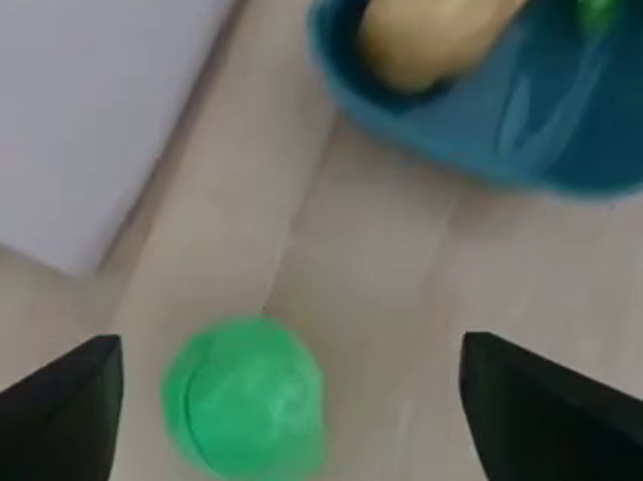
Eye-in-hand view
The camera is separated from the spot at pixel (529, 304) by two hundred twenty-four millimetres.
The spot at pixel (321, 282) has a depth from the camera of two hundred twenty millimetres.
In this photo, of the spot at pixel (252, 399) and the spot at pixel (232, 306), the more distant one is the spot at pixel (232, 306).
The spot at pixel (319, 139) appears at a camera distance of two hundred twenty-one millimetres.
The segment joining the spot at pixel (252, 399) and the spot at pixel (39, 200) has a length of ninety-four millimetres.
